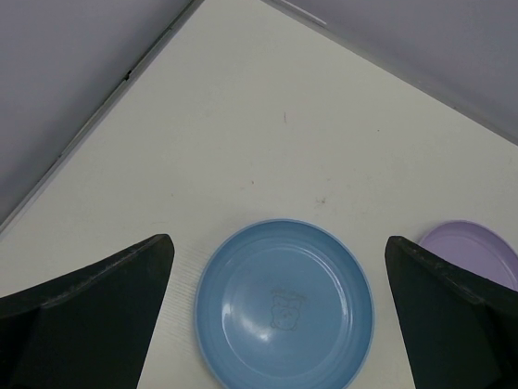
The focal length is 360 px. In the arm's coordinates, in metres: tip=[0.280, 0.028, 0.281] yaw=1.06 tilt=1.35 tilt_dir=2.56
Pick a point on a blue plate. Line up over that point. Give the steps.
Blue plate: at (284, 312)
Spot straight below the gripper: (212, 321)
Offset right in the picture ≈ 0.079 m
Offset up in the picture ≈ 0.013 m
Picture right, in the arm's axes = (cos(yaw), sin(yaw)) = (cos(1.06), sin(1.06)) = (0.489, 0.872)
Picture up, in the arm's axes = (-sin(yaw), cos(yaw)) = (-0.872, 0.489)
Move = offset right × picture right + offset up × picture up = 0.079 × (0.489, 0.872) + 0.013 × (-0.872, 0.489) = (0.027, 0.075) m
New position = tip + move = (0.280, 0.028) + (0.027, 0.075) = (0.307, 0.103) m
Length of the move = √(0.027² + 0.075²) = 0.080 m
Lined up before moving (within 0.02 m)? 0.080 ≥ 0.02, so no
